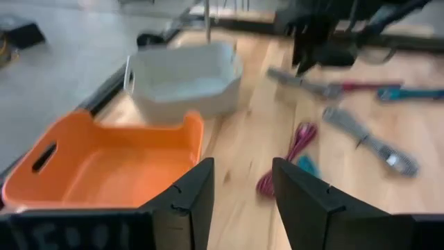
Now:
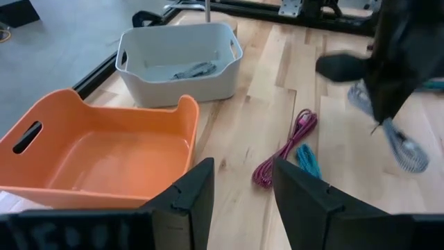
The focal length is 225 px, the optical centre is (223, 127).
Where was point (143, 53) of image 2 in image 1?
[149, 73]
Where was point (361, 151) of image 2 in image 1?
[360, 159]
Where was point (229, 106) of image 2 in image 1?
[231, 121]
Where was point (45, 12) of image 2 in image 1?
[51, 33]
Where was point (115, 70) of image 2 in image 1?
[122, 90]
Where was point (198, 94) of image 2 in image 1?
[201, 110]
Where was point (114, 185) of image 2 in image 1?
[124, 200]
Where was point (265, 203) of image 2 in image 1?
[269, 212]
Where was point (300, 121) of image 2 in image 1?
[300, 133]
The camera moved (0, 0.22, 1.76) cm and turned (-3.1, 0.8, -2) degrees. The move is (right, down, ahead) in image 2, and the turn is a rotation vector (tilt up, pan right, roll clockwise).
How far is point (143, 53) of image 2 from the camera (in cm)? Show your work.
Same point in image 1: (149, 73)
Lens distortion: small
Corrected for the turn = (149, 73) rotated by (3.1, -0.8, 2) degrees = (147, 57)
Shift in x = 147 - 143 = 4 px, too small to triangulate
Depth by eye ~ 43.5 cm
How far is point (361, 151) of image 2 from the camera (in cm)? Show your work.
Same point in image 1: (360, 159)
Lens distortion: small
Corrected for the turn = (360, 159) rotated by (3.1, -0.8, 2) degrees = (354, 151)
Shift in x = 354 - 361 = -7 px, too small to triangulate
Depth by eye ~ 33.0 cm
